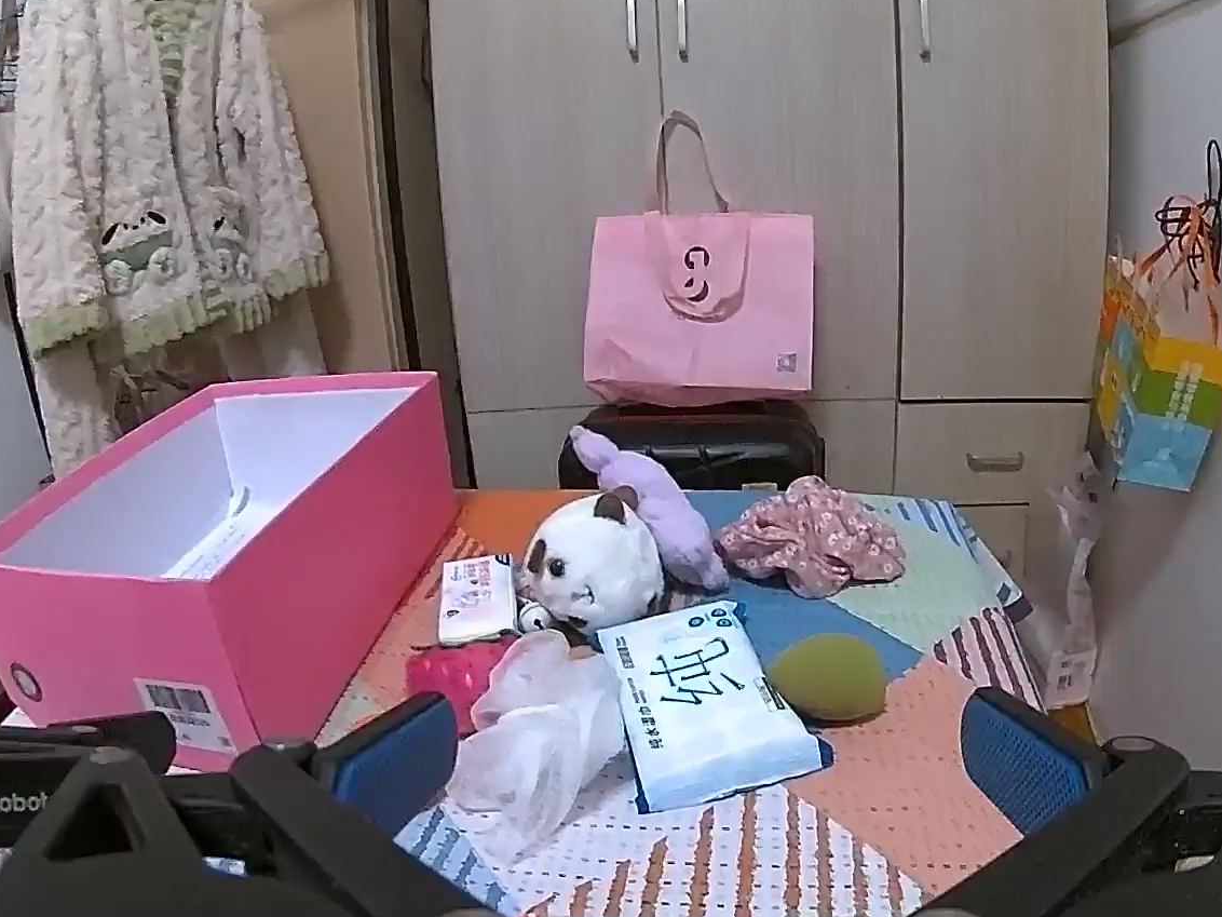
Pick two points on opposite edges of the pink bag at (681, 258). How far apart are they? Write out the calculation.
Actual size: about 31.3 cm
Endpoints: (592, 256), (813, 263)
Apparent size = sqrt((813 - 592)^2 + (263 - 256)^2) = 221 px
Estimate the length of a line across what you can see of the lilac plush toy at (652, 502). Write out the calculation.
Actual size: about 11.9 cm
Endpoints: (594, 431), (721, 587)
Apparent size = sqrt((721 - 594)^2 + (587 - 431)^2) = 201 px
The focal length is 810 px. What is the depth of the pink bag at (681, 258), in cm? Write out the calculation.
Distance = focal length * actual size / apparent size = 810 * 31.3 / 221 = 114.7 cm
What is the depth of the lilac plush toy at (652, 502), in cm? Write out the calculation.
Distance = focal length * actual size / apparent size = 810 * 11.9 / 201 = 48.0 cm
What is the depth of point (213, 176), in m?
1.007
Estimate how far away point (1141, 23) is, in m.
0.926
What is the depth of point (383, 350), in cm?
136.0
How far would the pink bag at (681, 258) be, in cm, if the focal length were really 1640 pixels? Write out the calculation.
Distance = focal length * actual size / apparent size = 1640 * 31.3 / 221 = 232.3 cm
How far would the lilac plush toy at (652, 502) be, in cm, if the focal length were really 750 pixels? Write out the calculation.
Distance = focal length * actual size / apparent size = 750 * 11.9 / 201 = 44.4 cm
